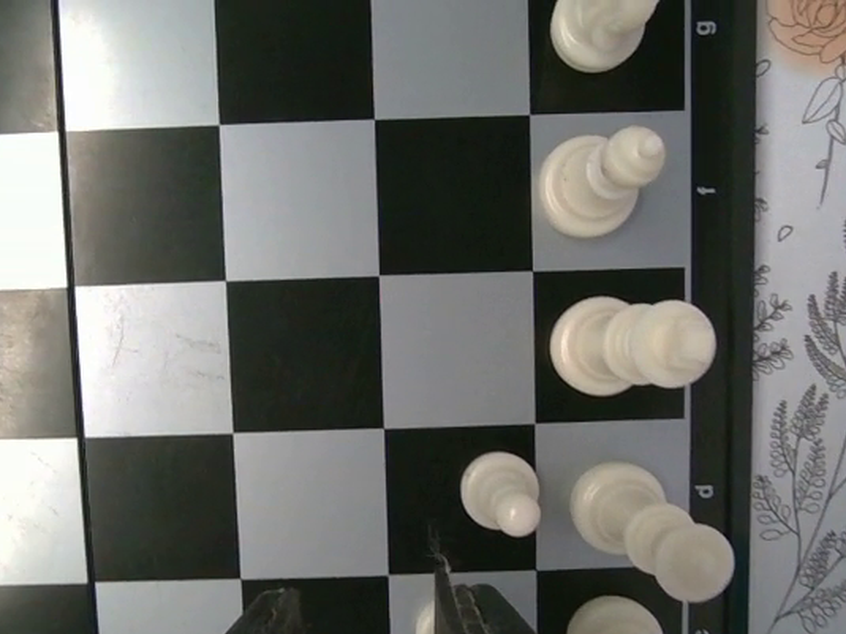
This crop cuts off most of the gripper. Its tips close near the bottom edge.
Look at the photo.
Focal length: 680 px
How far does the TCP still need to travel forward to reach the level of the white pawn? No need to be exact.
0.04 meters.
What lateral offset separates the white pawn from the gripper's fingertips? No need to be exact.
Approximately 0.02 meters to the right.
